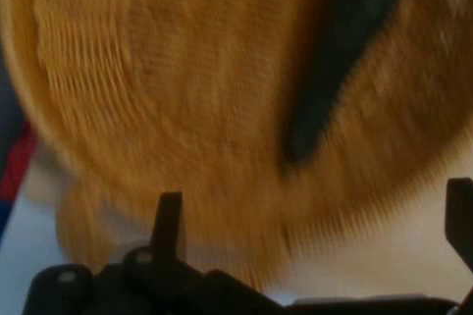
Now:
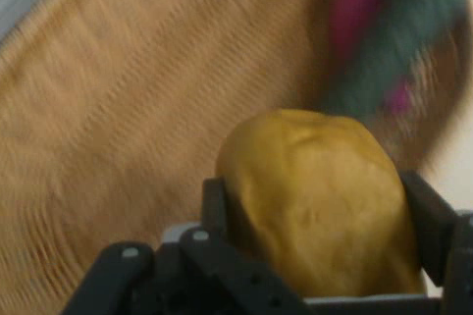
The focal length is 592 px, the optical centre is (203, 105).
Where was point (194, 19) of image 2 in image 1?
out of view
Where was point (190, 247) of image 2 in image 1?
on the gripper
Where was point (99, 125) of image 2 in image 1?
out of view
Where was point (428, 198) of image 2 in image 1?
on the gripper
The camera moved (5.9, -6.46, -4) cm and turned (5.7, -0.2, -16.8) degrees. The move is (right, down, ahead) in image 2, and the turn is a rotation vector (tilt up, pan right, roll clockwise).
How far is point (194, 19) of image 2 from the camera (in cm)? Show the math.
Match in image 1: out of view, so can't triangulate
Depth by eye ~ 43.9 cm
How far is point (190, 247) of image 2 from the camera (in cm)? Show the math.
Match in image 1: it moves with the camera, so can't triangulate
Depth by eye ~ 12.7 cm
